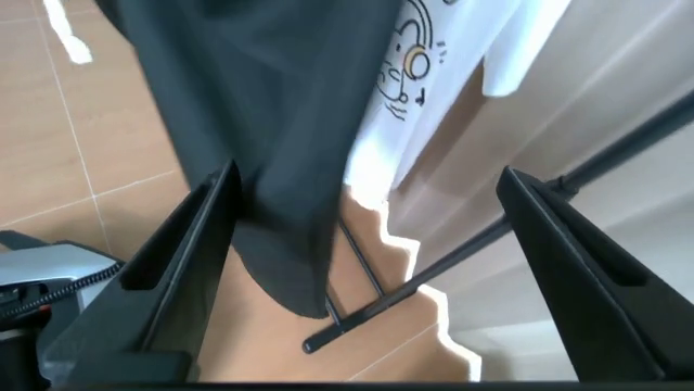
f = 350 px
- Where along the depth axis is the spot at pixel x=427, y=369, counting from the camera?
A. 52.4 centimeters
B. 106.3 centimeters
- B.
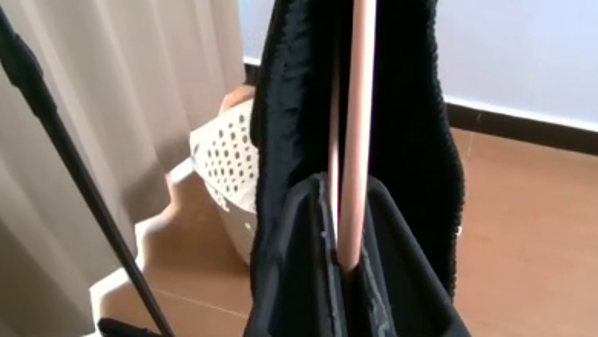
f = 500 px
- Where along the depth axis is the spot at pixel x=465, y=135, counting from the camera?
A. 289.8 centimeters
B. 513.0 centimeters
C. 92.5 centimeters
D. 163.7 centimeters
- D.
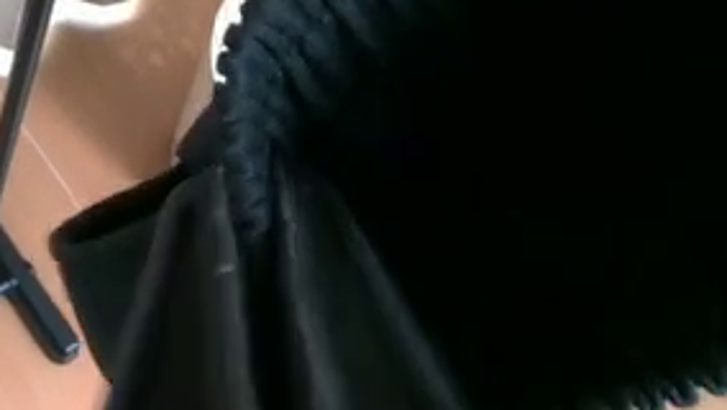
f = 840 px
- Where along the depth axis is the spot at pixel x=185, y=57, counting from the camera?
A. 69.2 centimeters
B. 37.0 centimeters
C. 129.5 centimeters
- C.
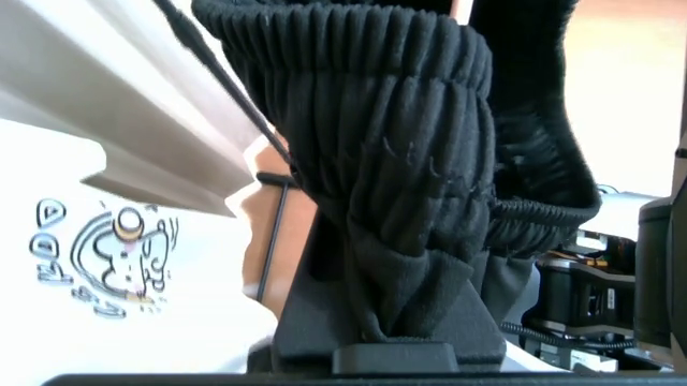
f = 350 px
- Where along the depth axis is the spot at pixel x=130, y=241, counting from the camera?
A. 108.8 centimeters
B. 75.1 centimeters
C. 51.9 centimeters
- C.
